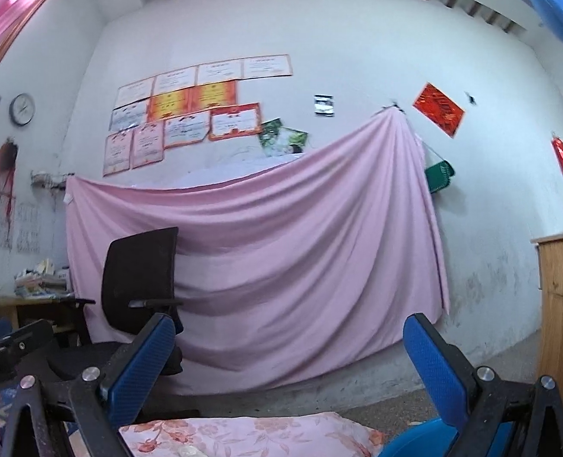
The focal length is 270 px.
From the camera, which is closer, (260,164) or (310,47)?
(260,164)

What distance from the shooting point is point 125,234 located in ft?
3.70

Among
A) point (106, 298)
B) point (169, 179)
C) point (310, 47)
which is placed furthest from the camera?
point (310, 47)

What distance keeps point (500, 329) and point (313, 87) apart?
184.0 cm

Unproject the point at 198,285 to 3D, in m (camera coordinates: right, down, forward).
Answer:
(-0.359, 0.244, 1.086)

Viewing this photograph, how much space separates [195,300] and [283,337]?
41.0 centimetres

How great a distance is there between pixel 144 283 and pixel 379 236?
1.04 m

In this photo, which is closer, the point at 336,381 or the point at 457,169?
the point at 336,381

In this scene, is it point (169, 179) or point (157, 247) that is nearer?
point (157, 247)

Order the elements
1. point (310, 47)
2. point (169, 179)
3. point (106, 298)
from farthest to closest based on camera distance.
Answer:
1. point (310, 47)
2. point (169, 179)
3. point (106, 298)

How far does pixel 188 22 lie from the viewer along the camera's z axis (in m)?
1.47

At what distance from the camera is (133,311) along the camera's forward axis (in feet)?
3.14

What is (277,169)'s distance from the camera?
119.5cm

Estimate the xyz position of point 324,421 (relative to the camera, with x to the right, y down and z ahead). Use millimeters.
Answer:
(69, 309, 340)

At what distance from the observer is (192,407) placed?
1.04 meters

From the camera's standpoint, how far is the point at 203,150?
127.0cm

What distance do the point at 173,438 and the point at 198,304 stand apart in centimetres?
79.4

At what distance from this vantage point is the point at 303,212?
1181 millimetres

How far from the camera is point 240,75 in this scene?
1364 mm

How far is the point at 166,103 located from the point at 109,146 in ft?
1.40

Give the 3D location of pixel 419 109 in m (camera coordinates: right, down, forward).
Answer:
(0.838, -0.741, 1.351)

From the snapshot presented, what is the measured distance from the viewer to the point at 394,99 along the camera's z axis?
1356 mm

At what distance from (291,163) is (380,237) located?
525 mm
